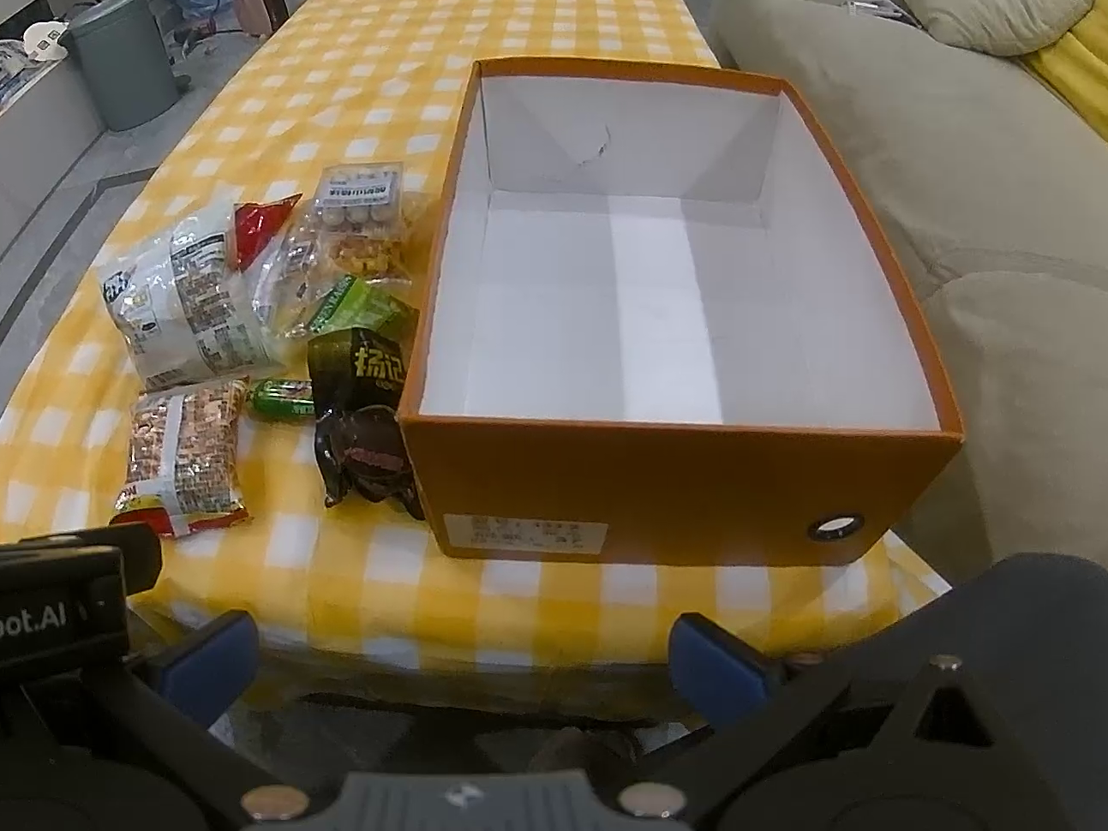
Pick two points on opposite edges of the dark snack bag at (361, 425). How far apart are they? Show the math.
True span ≈ 8.7 cm
Opposite edges: (349, 329), (371, 501)
Apparent span = sqrt((371 - 349)^2 + (501 - 329)^2) = 173 px
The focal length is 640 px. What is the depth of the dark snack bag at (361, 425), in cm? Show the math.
Distance from the camera = focal length * true span / apparent span = 640 * 8.7 / 173 = 32.2 cm
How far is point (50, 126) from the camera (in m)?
1.326
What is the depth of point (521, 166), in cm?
42.6
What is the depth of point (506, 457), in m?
0.225
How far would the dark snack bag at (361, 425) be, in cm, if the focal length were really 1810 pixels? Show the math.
Distance from the camera = focal length * true span / apparent span = 1810 * 8.7 / 173 = 91.0 cm
